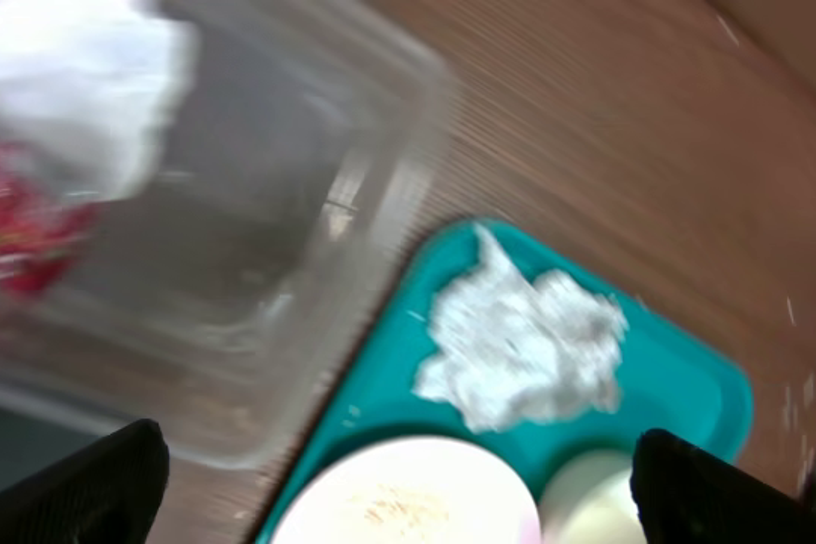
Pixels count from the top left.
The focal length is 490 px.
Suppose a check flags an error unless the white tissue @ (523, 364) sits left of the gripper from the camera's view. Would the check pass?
no
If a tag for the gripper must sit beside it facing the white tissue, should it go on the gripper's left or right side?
right
